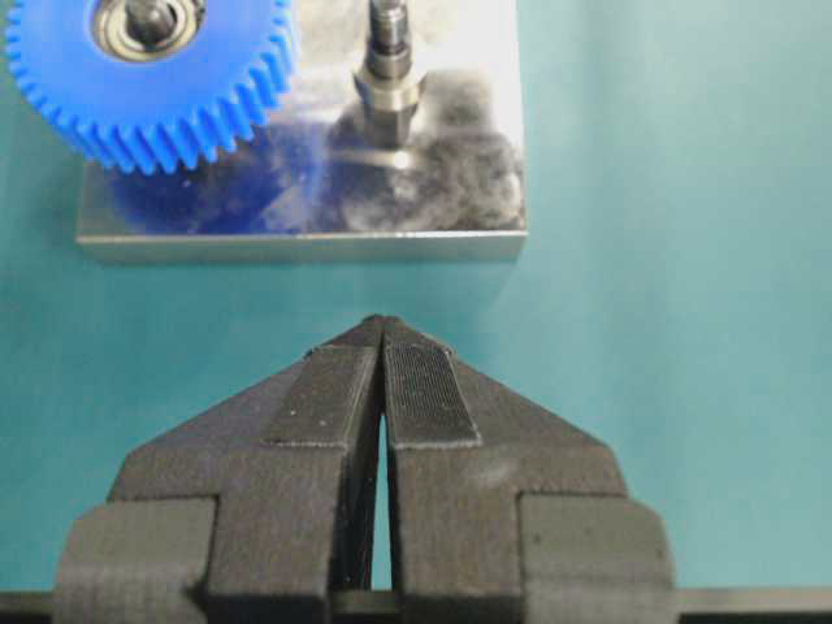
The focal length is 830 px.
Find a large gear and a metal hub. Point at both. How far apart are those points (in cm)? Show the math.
Large gear: pixel (146, 116), depth ~ 22.6 cm
Metal hub: pixel (139, 31), depth ~ 23.4 cm
Difference in the image plane ~ 2.6 cm
Depth difference = 23.4 - 22.6 = 0.8 cm
Distance = sqrt(difference in the image plane**2 + depth difference**2) = sqrt(2.6**2 + 0.8**2) = 2.7 cm
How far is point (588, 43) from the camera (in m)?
0.32
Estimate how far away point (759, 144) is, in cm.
30.3
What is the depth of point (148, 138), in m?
0.23
